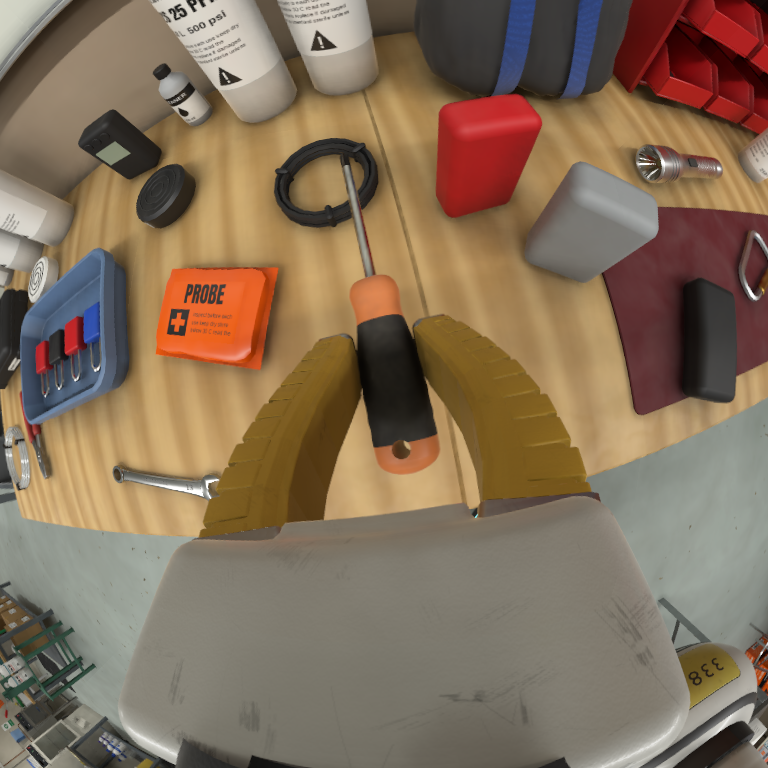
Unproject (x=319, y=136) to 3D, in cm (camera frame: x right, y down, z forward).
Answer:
(-6.8, -26.1, 27.6)

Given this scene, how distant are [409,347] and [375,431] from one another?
43 mm

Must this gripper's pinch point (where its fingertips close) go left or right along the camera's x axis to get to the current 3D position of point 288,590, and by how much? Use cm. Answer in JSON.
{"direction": "left", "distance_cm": 1.6}

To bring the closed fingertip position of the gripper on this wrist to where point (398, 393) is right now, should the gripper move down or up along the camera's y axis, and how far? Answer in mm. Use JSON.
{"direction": "down", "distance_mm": 20}

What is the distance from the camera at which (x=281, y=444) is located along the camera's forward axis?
94mm

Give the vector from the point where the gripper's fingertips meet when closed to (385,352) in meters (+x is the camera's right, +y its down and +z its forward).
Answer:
(-0.001, 0.001, -0.013)

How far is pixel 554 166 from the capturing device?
24.9cm

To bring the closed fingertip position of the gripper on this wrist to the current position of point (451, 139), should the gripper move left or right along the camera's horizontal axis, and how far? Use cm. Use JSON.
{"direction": "right", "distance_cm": 3.9}

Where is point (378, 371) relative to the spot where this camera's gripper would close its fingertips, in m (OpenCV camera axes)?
(-0.004, 0.010, -0.013)

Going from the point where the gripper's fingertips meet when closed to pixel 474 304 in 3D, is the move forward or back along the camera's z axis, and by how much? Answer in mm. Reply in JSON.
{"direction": "forward", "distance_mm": 90}

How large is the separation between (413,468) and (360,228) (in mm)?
133

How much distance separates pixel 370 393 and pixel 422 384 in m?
0.025

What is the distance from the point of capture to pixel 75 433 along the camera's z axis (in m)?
0.312

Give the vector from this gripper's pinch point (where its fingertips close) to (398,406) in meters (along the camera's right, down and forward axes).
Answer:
(0.005, 0.026, -0.017)

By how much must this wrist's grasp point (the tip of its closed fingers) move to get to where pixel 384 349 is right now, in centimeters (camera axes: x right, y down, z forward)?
(-0.2, -0.1, -1.3)

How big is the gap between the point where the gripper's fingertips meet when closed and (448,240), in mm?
151

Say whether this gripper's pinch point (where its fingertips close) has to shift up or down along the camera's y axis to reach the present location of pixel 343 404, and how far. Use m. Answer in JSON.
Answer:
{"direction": "down", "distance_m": 0.024}

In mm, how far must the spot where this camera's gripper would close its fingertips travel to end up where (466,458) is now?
134

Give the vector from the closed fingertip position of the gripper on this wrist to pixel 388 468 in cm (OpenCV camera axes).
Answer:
(0.0, 5.5, -1.5)

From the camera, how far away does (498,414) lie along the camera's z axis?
8.4 cm
